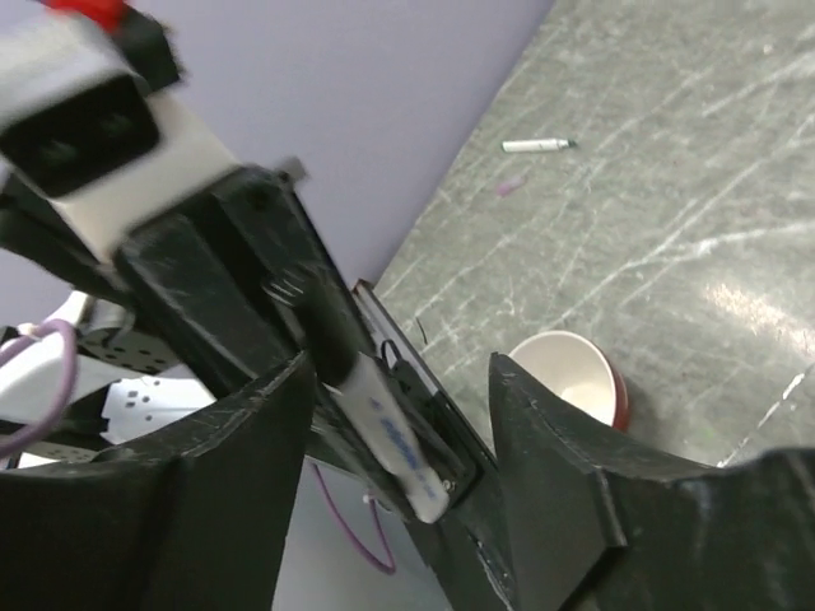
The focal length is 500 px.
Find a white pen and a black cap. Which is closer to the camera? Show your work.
White pen: pixel (544, 145), depth ~ 57.7 cm
Black cap: pixel (298, 289), depth ~ 10.8 cm
Depths: 10.8 < 57.7
Closer to the camera: black cap
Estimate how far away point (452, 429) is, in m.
0.531
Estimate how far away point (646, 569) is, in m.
0.052
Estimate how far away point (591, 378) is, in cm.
41.1
